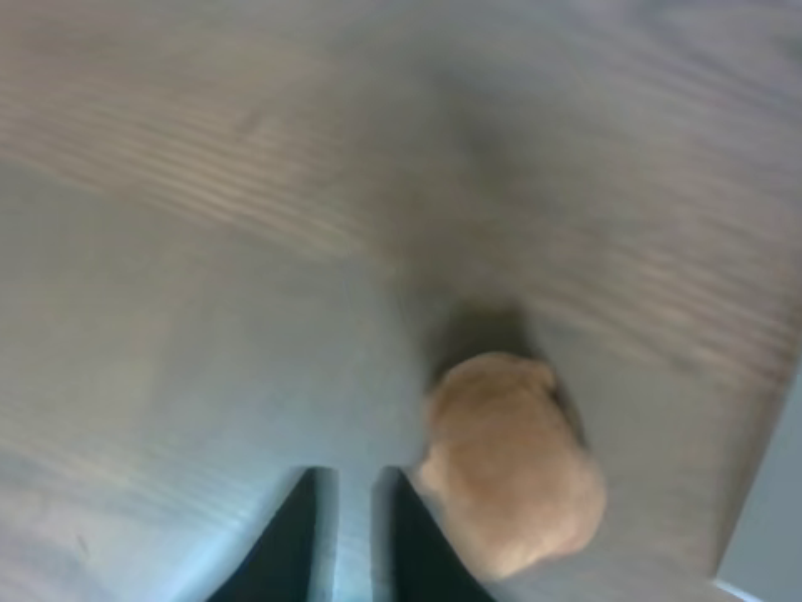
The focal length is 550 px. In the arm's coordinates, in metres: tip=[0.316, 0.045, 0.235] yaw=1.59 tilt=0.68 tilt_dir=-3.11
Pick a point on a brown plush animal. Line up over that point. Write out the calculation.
Brown plush animal: at (512, 475)
Going straight down, the gripper lands at: (348, 444)
Gap right in the image ≈ 0.076 m
Gap up in the image ≈ -0.010 m
Image right, in the arm's axes = (cos(yaw), sin(yaw)) = (cos(1.59), sin(1.59)) = (-0.019, 1.000)
Image up, in the arm's axes = (-sin(yaw), cos(yaw)) = (-1.000, -0.019)
Move = gap right × image right + gap up × image up = 0.076 × (-0.019, 1.000) + (-0.010) × (-1.000, -0.019) = (0.009, 0.076) m
Goal = tip + move = (0.316, 0.045) + (0.009, 0.076) = (0.325, 0.121) m
Distance to move = √(0.009² + 0.076²) = 0.077 m
Already lined up (within 0.02 m)? 0.077 ≥ 0.02, so no
